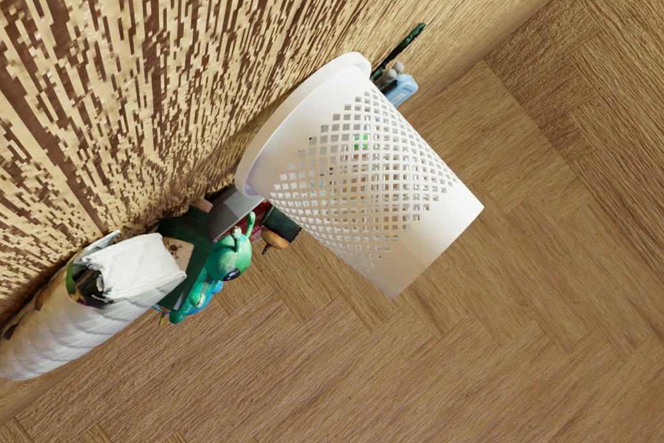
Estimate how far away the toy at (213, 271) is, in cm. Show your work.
Opposite edges: (253, 212), (171, 322)
Physical size ≈ 19.5 cm
Apparent size = √((253 − 171)² + (322 − 212)²) = 137 px
Focal length ≈ 600 px
Distance from the camera = focal length × physical size / apparent size = 600 × 19.5 / 137 = 85.4 cm
